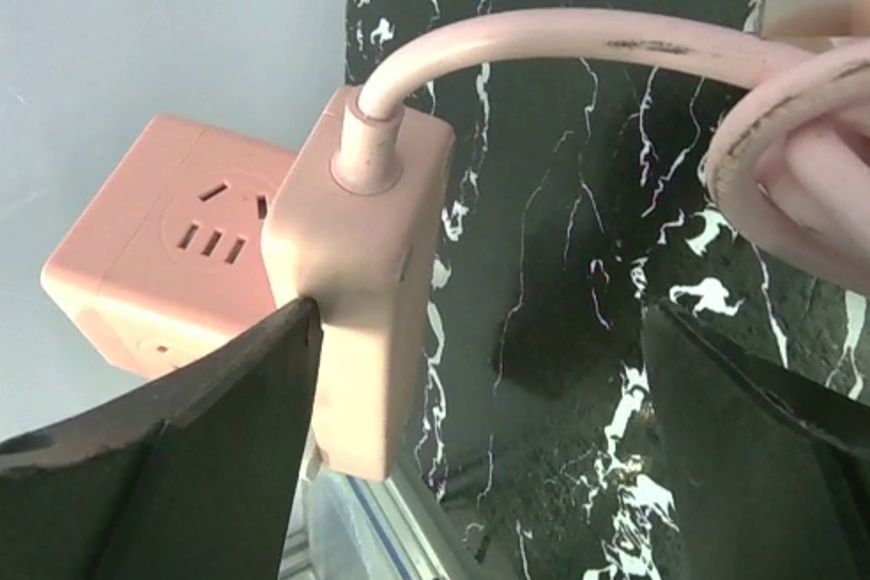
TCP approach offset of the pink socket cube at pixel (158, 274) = 1.8 cm
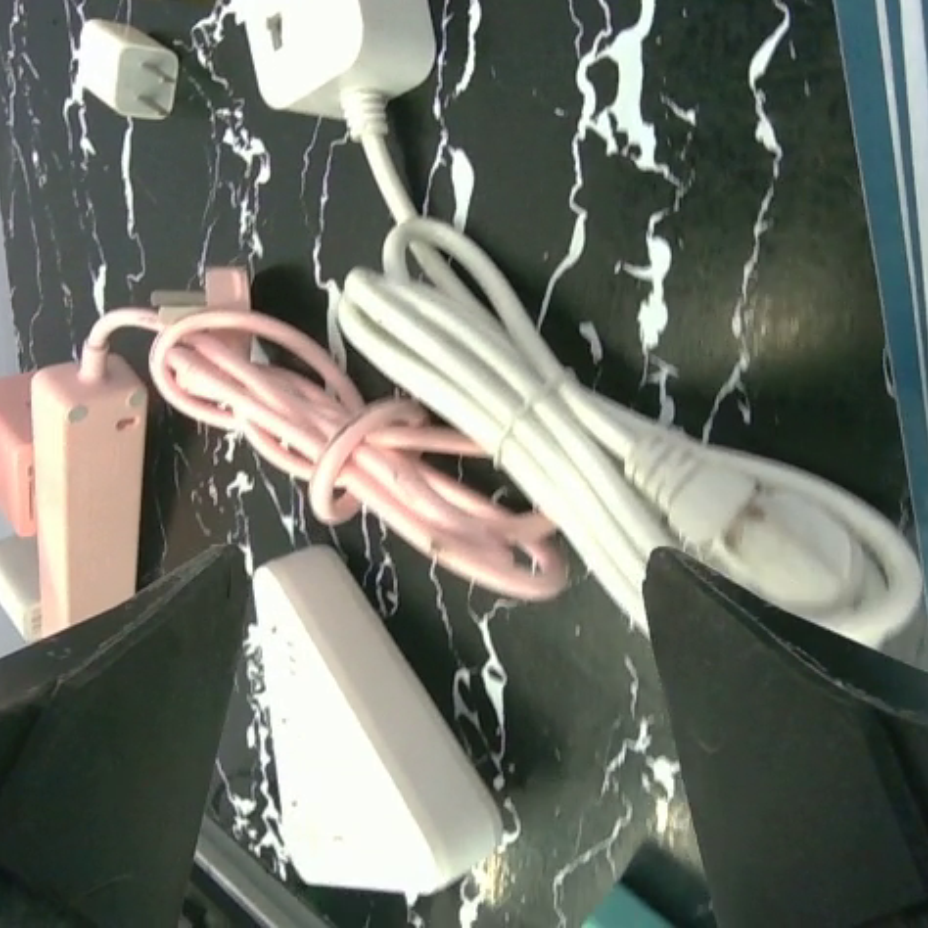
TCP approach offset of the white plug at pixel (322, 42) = 15.4 cm
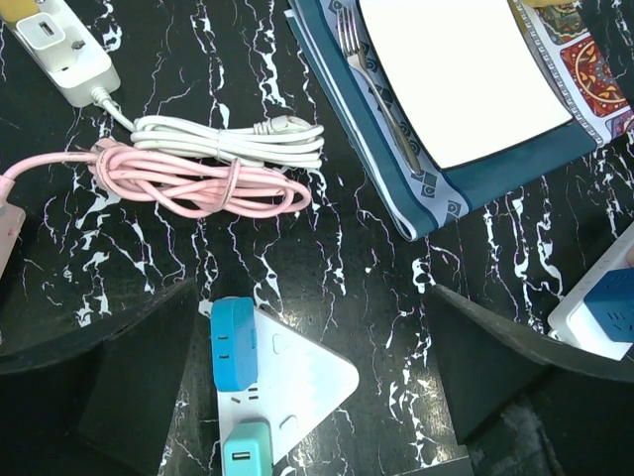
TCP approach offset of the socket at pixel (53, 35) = 24.0 cm
